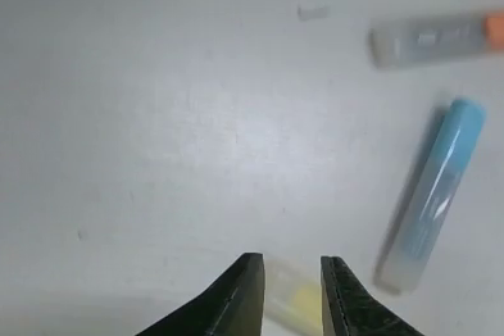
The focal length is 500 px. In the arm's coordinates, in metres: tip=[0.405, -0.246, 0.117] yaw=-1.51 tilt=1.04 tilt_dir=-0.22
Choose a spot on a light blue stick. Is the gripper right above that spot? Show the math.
Light blue stick: at (431, 196)
Spot straight below the gripper: (205, 259)
Gap right in the image: about 0.124 m
Gap up in the image: about 0.035 m
Image right, in the arm's axes = (cos(yaw), sin(yaw)) = (cos(-1.51), sin(-1.51)) = (0.061, -0.998)
Image up, in the arm's axes = (-sin(yaw), cos(yaw)) = (0.998, 0.061)
Move = gap right * image right + gap up * image up = 0.124 * (0.061, -0.998) + 0.035 * (0.998, 0.061) = (0.042, -0.122) m
New position = tip + move = (0.405, -0.246) + (0.042, -0.122) = (0.447, -0.368) m
Distance to move = sqrt(0.042^2 + (-0.122)^2) = 0.129 m
Lined up (within 0.02 m)? 0.129 >= 0.02, so no
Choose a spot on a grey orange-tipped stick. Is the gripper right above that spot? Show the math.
Grey orange-tipped stick: at (450, 37)
Spot straight below the gripper: (205, 259)
Gap right in the image: about 0.139 m
Gap up in the image: about 0.130 m
Image right, in the arm's axes = (cos(yaw), sin(yaw)) = (cos(-1.51), sin(-1.51)) = (0.061, -0.998)
Image up, in the arm's axes = (-sin(yaw), cos(yaw)) = (0.998, 0.061)
Move = gap right * image right + gap up * image up = 0.139 * (0.061, -0.998) + 0.130 * (0.998, 0.061) = (0.138, -0.131) m
New position = tip + move = (0.405, -0.246) + (0.138, -0.131) = (0.543, -0.377) m
Distance to move = sqrt(0.138^2 + (-0.131)^2) = 0.190 m
Lined up (within 0.02 m)? 0.190 >= 0.02, so no
